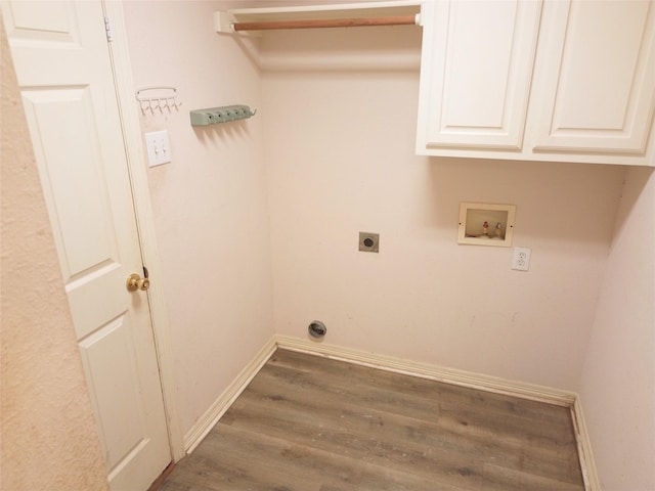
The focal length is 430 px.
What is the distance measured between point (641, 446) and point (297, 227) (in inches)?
73.0

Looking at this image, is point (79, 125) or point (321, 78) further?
point (321, 78)

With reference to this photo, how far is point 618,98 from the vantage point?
5.15 ft

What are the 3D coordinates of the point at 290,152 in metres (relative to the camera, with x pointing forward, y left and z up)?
(2.46, 0.21, 0.52)

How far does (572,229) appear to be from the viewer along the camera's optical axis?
2.09m

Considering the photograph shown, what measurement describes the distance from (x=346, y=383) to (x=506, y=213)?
130 cm

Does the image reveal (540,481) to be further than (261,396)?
No

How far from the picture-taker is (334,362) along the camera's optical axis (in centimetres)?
274

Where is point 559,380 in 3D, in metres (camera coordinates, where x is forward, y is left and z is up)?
(2.35, -1.25, -0.73)

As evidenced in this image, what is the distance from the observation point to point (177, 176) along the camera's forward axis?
1809 millimetres

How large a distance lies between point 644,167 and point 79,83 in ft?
6.69

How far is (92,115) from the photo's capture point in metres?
1.37

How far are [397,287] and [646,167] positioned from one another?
50.7 inches

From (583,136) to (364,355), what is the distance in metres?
1.70

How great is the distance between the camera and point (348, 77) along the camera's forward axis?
2.21 metres

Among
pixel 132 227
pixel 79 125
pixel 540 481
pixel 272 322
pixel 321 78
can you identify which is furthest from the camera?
pixel 272 322

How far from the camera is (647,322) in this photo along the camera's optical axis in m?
1.51

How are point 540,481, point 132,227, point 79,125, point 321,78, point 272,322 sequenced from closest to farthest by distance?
point 79,125
point 132,227
point 540,481
point 321,78
point 272,322

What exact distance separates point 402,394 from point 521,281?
0.89 m

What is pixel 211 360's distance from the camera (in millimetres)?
2205

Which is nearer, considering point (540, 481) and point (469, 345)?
point (540, 481)

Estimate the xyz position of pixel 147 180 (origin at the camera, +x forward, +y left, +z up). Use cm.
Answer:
(162, 67, 24)

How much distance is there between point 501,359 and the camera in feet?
7.95
